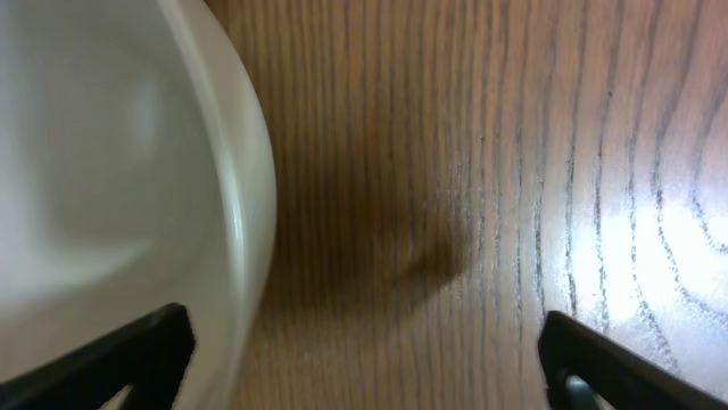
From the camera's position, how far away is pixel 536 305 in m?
0.123

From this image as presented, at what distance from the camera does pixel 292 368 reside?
0.453 ft

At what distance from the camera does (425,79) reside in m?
0.112

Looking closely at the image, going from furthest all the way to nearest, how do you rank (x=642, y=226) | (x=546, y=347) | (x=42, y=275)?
(x=42, y=275) > (x=642, y=226) > (x=546, y=347)

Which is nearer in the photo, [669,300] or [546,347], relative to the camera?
[546,347]

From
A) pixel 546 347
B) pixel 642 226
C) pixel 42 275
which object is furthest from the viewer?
pixel 42 275

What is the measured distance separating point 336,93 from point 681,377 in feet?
0.485

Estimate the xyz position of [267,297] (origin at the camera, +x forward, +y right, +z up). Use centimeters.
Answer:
(13.3, -3.3, -3.4)

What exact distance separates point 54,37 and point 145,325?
4.23 inches

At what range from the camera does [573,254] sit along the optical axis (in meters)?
0.118

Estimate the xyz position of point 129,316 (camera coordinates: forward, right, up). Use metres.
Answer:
(0.130, -0.082, -0.040)

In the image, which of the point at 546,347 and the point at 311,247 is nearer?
the point at 546,347

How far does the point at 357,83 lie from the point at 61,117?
103 millimetres

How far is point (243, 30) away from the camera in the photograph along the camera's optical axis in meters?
0.115

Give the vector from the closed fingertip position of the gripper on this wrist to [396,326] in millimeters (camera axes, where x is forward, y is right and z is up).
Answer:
(35, 13, -8)

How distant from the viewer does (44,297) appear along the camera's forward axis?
0.136 meters

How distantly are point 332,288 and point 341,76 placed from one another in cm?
7.1

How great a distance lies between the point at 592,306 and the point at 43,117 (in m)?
0.197

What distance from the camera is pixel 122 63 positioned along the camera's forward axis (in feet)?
0.395

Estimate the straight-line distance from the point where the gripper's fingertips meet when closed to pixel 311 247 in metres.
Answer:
0.042

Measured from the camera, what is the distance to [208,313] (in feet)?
0.425

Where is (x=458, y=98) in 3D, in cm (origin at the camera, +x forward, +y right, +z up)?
(11.3, 3.0, 3.2)

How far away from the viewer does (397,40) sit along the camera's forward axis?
0.364 feet

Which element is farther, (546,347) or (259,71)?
(259,71)

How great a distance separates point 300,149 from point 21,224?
0.108 meters

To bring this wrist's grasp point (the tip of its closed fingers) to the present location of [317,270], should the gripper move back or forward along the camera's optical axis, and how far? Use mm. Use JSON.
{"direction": "forward", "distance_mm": 34}

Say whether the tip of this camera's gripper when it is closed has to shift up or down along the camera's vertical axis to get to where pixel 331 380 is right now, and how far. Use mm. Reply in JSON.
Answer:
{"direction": "down", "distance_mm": 31}
